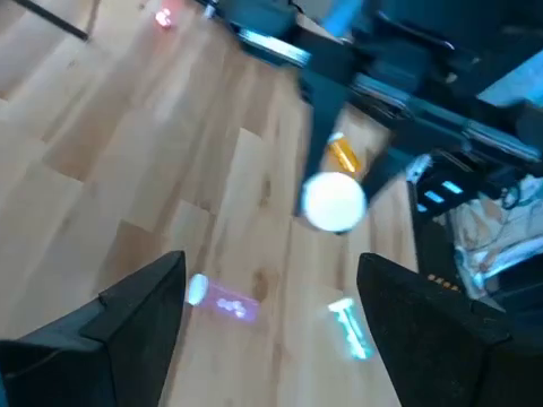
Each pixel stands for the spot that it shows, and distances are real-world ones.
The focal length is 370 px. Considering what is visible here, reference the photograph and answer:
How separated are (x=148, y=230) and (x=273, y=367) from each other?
0.571 feet

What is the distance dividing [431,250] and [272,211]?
1.938m

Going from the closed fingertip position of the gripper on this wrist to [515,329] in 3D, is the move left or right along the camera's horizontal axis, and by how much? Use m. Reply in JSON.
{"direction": "right", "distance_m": 0.041}

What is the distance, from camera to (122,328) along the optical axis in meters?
0.060

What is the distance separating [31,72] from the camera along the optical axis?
0.336 meters

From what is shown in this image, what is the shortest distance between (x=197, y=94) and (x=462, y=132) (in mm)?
327

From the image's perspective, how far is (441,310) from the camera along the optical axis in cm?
7.4

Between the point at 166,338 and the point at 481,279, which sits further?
the point at 481,279

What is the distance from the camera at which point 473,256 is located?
2287 millimetres

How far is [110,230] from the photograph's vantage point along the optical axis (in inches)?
12.28

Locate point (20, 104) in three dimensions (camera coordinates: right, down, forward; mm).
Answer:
(-228, -90, 316)

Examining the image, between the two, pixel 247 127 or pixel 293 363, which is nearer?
pixel 293 363

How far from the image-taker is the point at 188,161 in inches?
15.57

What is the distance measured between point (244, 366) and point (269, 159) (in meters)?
0.250

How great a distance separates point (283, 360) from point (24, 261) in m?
0.242

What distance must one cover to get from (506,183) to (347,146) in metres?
0.430

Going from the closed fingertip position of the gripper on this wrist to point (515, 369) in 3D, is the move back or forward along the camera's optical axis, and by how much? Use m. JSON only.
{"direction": "back", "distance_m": 0.052}

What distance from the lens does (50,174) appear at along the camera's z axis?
303mm

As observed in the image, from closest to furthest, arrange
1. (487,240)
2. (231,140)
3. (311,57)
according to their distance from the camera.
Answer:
(311,57) < (231,140) < (487,240)

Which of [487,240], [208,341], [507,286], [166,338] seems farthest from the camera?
[487,240]

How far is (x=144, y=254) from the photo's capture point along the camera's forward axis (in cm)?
32.0

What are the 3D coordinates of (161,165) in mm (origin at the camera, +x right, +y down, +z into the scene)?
(-115, -39, 373)

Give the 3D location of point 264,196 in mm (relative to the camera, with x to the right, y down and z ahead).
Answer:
(-10, -9, 437)

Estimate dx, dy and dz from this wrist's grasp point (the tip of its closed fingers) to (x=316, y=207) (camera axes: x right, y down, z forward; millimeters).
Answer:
(20, -18, 77)

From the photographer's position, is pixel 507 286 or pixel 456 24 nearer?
pixel 456 24

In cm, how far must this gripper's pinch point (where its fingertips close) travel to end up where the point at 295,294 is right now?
29.8

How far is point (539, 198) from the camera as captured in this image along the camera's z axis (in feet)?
7.809
